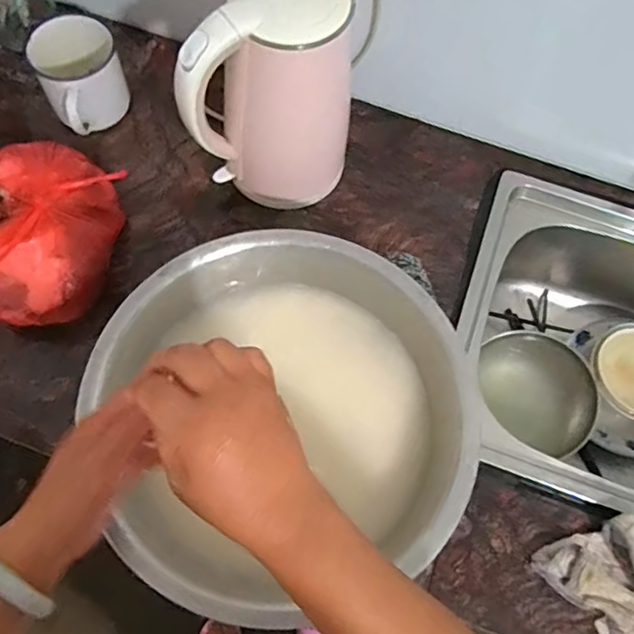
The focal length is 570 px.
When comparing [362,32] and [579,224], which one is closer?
[362,32]

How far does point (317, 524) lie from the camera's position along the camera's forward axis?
0.330 m

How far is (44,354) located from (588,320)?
2.537ft

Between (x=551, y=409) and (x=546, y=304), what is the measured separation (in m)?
0.200

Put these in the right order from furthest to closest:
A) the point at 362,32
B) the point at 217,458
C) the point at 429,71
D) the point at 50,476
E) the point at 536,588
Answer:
1. the point at 429,71
2. the point at 362,32
3. the point at 536,588
4. the point at 50,476
5. the point at 217,458

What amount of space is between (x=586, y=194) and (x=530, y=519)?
0.426 m

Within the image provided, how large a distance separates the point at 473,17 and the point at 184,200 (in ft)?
1.393

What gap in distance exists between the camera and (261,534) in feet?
1.066

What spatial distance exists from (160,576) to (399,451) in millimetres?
250

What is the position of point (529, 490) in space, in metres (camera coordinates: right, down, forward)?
(0.227, 0.186, 0.613)

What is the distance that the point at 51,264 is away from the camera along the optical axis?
23.14 inches

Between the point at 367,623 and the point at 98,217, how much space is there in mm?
518

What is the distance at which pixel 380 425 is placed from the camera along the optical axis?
587 millimetres

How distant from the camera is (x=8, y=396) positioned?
2.046 feet

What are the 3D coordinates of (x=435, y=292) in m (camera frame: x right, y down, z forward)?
(0.144, -0.030, 0.700)

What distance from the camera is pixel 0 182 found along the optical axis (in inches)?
24.26

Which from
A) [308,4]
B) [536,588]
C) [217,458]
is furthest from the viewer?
[536,588]

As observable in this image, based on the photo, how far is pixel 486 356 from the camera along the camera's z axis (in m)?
0.797

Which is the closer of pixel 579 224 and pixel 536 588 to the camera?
pixel 536 588

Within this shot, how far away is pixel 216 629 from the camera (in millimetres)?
1205

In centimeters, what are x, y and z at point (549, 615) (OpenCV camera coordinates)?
(23.4, 30.0, 57.3)

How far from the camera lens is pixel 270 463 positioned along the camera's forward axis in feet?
1.079
